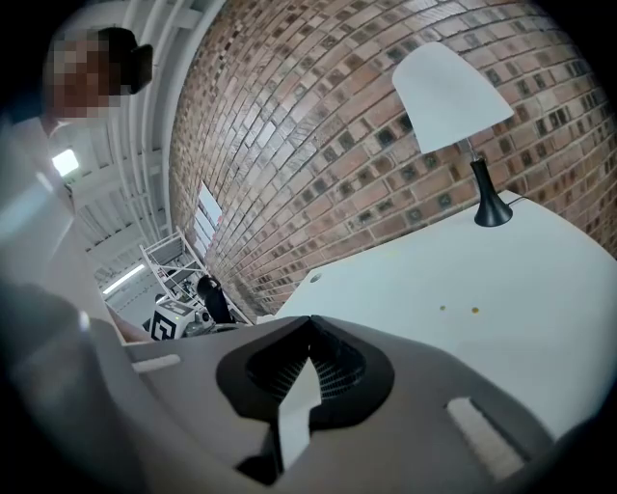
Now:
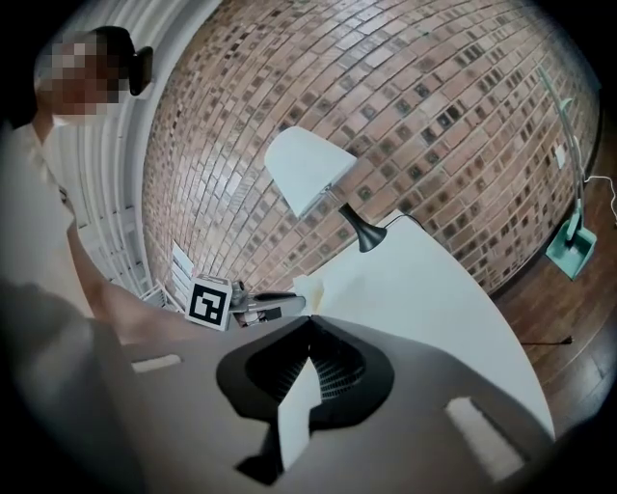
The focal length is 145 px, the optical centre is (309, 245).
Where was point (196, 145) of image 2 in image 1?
[256, 63]
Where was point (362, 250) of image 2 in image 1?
[481, 223]
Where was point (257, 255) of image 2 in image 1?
[315, 206]
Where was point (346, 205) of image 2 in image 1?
[482, 161]
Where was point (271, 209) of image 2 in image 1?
[355, 146]
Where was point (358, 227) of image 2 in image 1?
[486, 194]
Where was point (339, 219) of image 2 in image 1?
[446, 180]
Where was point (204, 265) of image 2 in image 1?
[236, 213]
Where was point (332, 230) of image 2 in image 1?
[432, 191]
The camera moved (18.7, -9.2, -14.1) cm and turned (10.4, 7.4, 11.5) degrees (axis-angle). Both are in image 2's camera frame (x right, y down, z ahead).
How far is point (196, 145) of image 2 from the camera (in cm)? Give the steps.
Same point in image 1: (256, 63)
Lens distortion: too large to triangulate
Estimated depth: about 54.7 cm
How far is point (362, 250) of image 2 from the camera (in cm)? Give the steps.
Same point in image 1: (481, 223)
Lens distortion: too large to triangulate
Estimated depth: about 39.5 cm
